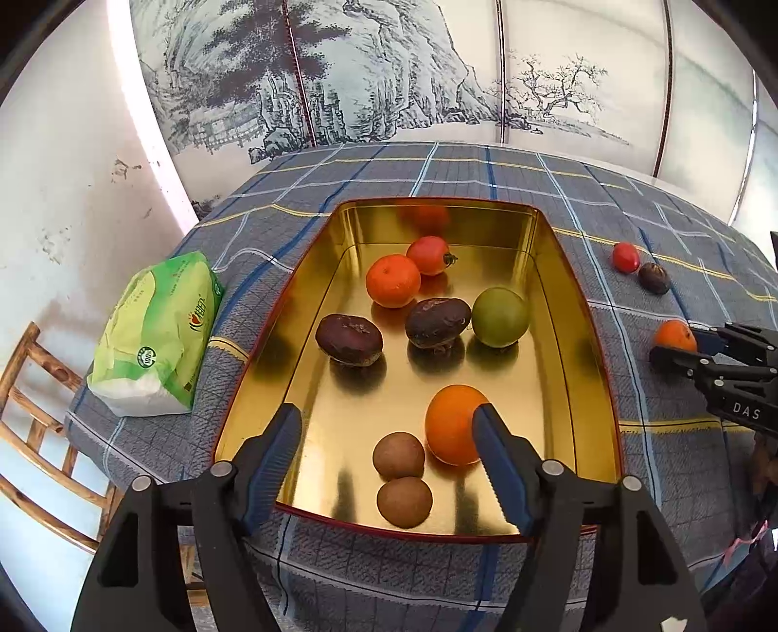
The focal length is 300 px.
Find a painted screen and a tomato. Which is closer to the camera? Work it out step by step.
Painted screen: at (389, 73), depth ≈ 51.6 cm
Tomato: at (428, 254), depth ≈ 22.2 cm
Compare the depths: 22.2 < 51.6
Closer to the camera: tomato
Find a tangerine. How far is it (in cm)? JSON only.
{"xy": [393, 281], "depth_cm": 20.1}
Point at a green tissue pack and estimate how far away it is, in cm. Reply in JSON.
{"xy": [156, 336], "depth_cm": 16.5}
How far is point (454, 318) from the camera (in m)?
0.17
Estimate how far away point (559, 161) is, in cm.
44.5
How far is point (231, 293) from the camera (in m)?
0.22
